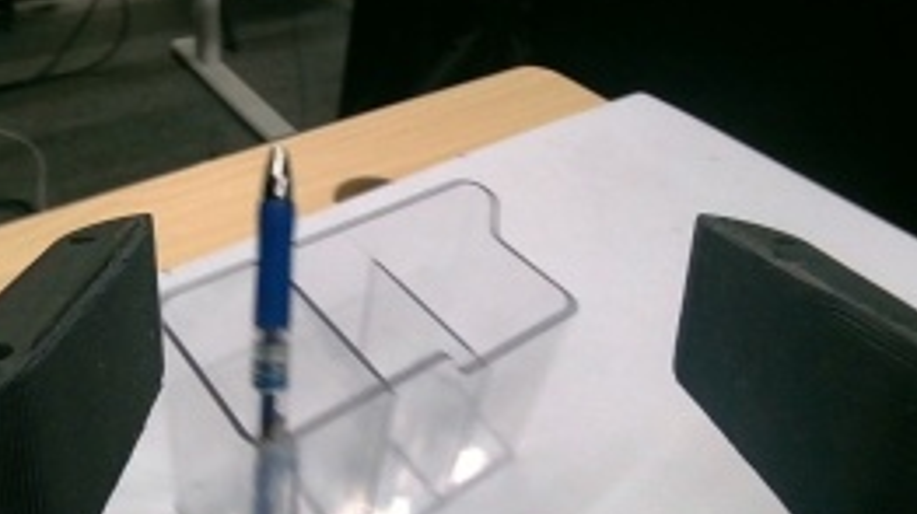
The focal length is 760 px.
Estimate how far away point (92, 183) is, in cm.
146.6
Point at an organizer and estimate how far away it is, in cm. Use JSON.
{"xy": [428, 316], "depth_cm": 26.4}
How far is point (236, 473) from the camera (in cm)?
20.6
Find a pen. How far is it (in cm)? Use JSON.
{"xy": [274, 473], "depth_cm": 19.7}
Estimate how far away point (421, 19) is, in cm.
136.0
